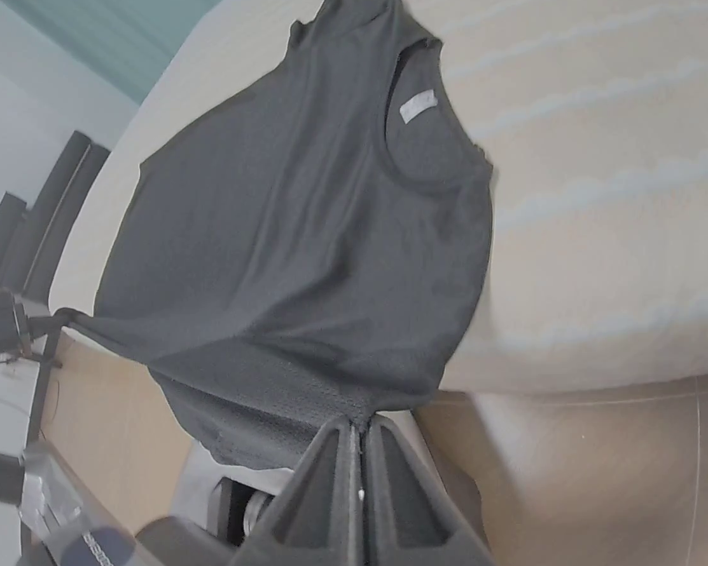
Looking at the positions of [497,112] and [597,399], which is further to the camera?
[597,399]

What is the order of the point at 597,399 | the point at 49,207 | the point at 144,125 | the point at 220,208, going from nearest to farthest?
the point at 220,208
the point at 597,399
the point at 144,125
the point at 49,207

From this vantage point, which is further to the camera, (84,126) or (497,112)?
(84,126)

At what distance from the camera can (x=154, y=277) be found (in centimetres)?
36.5

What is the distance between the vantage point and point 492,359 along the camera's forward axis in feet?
0.64

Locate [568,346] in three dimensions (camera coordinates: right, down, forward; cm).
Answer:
(12.2, 3.8, 16.9)

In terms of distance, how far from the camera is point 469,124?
220mm

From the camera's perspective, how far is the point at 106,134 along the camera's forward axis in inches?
76.36

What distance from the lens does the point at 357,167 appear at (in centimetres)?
26.2

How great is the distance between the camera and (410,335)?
0.588 ft

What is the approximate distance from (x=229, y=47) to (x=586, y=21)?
2.409 feet

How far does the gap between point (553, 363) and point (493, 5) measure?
0.33 m

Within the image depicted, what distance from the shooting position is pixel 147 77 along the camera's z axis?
195.0cm

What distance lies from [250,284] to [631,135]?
294 millimetres

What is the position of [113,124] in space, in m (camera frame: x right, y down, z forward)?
(-1.840, -1.166, 1.976)

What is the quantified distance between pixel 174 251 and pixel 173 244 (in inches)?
0.55

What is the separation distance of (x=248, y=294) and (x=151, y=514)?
1.17 m

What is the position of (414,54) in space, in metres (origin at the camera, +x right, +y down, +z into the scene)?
(0.059, -0.218, 0.270)

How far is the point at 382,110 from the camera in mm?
268

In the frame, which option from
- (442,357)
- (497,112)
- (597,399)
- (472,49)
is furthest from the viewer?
(597,399)

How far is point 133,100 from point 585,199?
10.155 feet

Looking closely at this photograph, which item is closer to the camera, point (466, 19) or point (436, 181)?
point (436, 181)

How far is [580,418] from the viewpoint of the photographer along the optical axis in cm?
44.4
